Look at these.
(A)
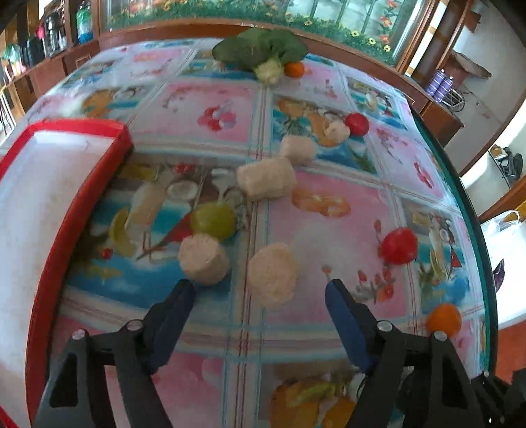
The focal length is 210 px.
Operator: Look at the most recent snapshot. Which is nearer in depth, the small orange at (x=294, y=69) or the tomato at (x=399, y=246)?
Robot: the tomato
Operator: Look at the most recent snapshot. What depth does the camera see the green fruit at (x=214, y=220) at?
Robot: 12.2 cm
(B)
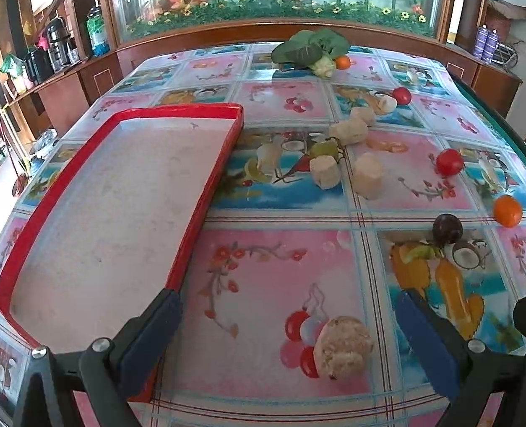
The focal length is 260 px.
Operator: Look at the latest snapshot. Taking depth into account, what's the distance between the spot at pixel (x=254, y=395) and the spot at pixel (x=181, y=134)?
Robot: 28.2 cm
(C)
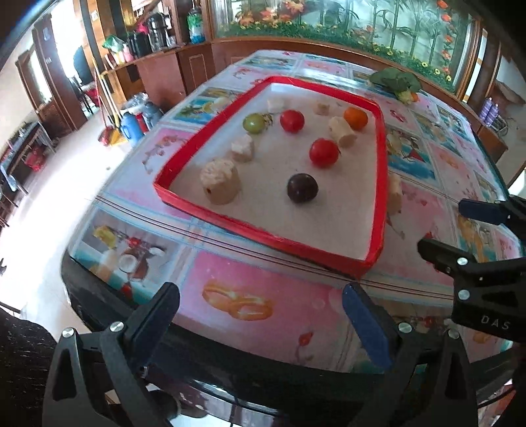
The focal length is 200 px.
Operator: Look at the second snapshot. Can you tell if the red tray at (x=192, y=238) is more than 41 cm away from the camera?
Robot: no
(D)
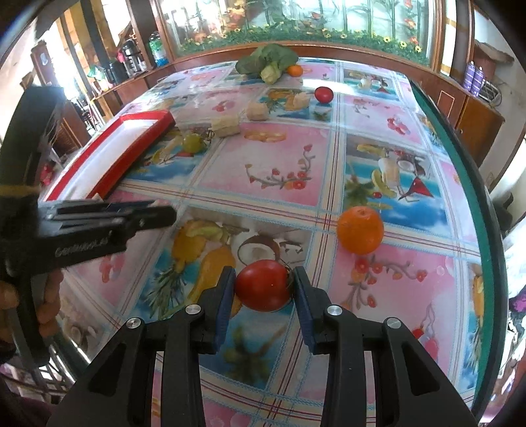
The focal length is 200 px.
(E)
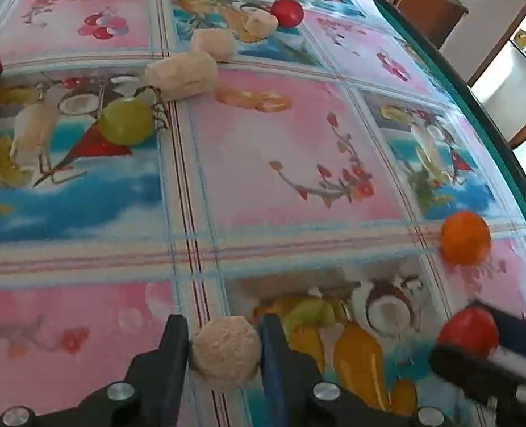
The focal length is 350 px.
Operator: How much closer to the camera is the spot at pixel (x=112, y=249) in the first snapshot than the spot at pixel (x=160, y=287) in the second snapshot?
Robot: 5.4 cm
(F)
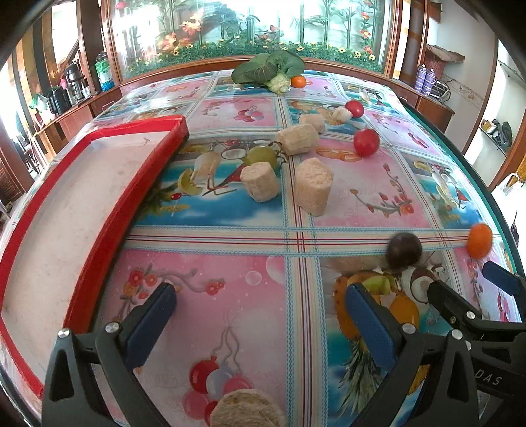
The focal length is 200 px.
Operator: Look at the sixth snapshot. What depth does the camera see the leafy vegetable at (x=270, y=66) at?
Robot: 28.0 cm
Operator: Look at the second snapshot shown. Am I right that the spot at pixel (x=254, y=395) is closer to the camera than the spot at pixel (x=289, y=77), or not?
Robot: yes
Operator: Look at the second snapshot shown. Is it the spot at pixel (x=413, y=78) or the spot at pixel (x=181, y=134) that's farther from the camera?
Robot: the spot at pixel (x=413, y=78)
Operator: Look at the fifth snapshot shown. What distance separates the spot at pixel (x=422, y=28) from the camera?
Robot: 126.5 cm
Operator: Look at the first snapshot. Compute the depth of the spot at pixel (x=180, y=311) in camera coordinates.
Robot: 8.4 cm
